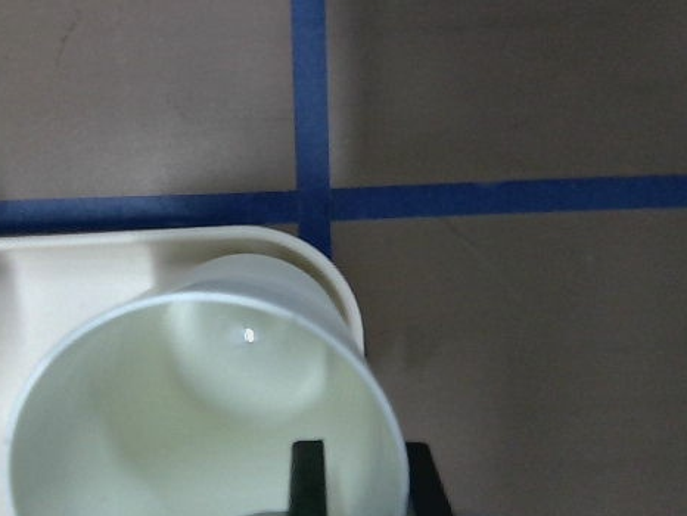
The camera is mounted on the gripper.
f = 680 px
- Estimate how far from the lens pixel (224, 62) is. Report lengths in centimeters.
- 19.5 cm
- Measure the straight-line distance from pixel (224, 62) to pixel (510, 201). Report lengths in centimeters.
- 9.4 cm
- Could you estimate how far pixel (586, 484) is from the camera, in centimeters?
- 23.1 cm
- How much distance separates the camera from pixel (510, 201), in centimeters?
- 20.8 cm
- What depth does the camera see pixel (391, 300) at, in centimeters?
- 21.3 cm
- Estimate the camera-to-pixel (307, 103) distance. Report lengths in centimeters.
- 19.9 cm
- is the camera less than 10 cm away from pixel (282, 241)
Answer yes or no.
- no
